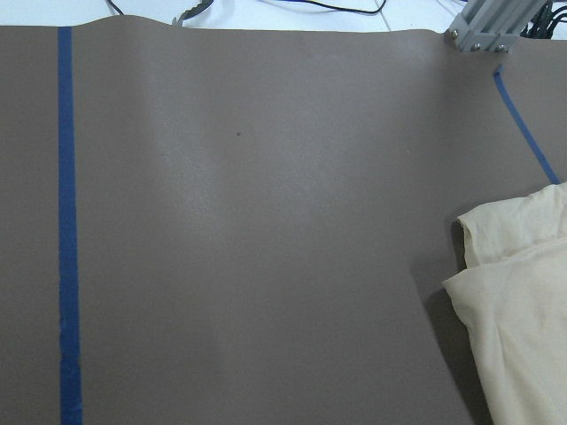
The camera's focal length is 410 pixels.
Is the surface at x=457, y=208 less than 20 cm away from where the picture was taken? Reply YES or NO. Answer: NO
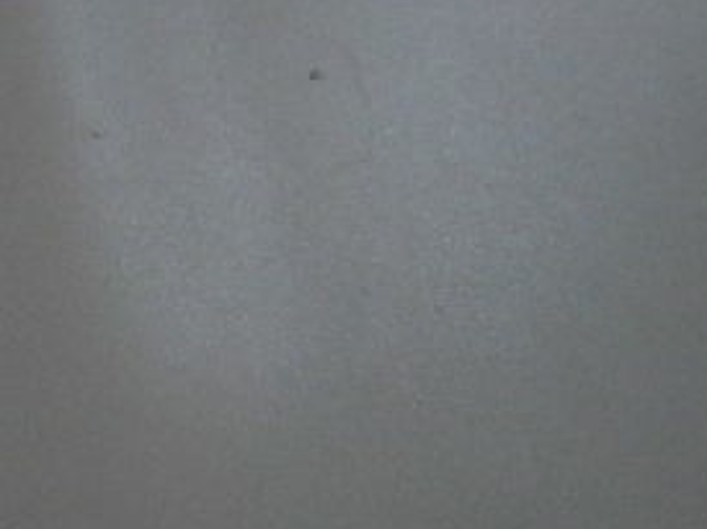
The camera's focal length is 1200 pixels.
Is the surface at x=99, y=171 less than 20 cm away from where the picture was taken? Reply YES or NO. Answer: NO
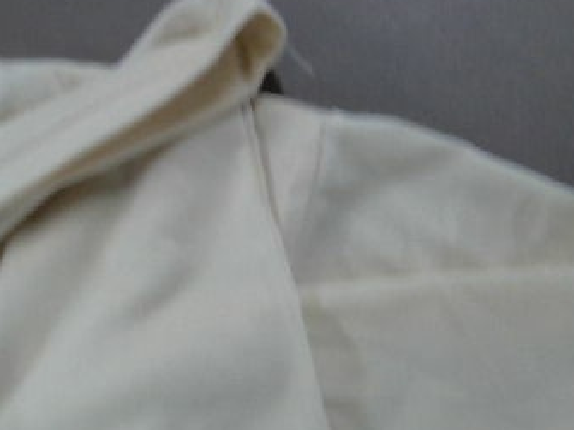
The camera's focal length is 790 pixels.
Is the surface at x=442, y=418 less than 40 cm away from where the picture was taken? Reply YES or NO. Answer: YES
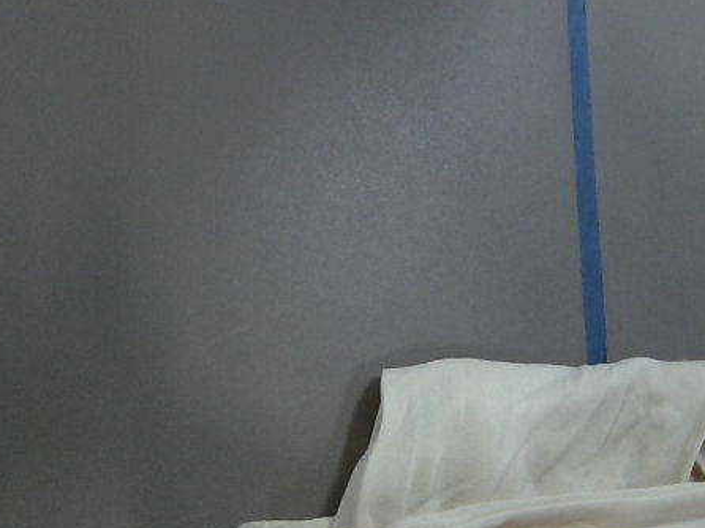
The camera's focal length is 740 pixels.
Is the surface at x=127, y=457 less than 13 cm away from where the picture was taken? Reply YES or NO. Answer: NO
